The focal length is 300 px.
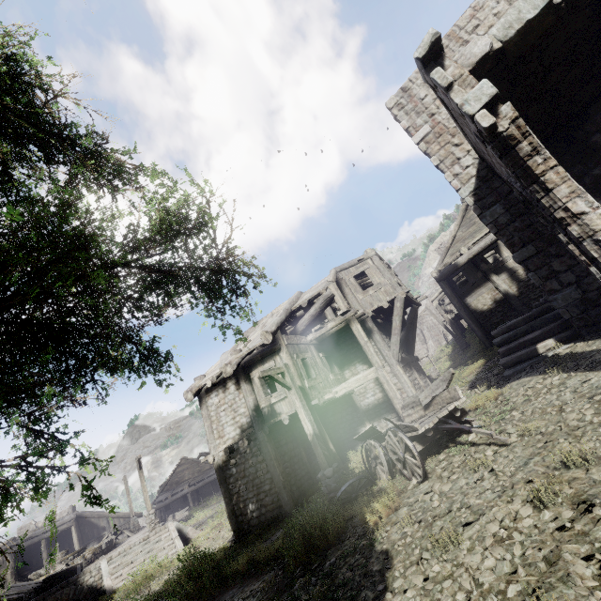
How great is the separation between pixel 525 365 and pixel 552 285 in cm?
261

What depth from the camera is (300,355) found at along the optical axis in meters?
12.9

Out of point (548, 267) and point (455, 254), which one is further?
point (455, 254)

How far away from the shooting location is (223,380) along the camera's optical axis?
13406 mm

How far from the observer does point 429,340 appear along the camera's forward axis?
39.5 meters

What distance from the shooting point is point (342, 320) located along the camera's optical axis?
13703 mm

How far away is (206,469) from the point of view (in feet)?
135

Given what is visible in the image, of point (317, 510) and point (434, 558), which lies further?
point (317, 510)

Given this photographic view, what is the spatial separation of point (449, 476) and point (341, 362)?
9.99 meters

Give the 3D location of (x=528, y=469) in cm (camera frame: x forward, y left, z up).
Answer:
(451, -342, -253)

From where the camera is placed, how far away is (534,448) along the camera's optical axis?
494 cm

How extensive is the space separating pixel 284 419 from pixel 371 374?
4.08 meters

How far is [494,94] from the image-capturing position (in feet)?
16.1

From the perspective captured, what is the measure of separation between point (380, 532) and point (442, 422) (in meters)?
2.92

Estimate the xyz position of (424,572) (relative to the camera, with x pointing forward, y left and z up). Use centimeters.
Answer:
(379, -157, -343)

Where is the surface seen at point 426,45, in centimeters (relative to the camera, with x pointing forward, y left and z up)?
(546, -229, 463)

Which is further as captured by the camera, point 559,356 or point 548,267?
point 548,267

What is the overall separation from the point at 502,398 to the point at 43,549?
40504 mm

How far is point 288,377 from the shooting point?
34.1 ft

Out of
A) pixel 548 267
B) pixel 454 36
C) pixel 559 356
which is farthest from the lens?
pixel 454 36

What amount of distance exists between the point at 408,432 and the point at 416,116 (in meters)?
11.4

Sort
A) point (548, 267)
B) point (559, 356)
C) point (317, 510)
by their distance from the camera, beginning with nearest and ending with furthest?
point (317, 510), point (559, 356), point (548, 267)

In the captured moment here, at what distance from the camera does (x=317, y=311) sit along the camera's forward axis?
563 inches
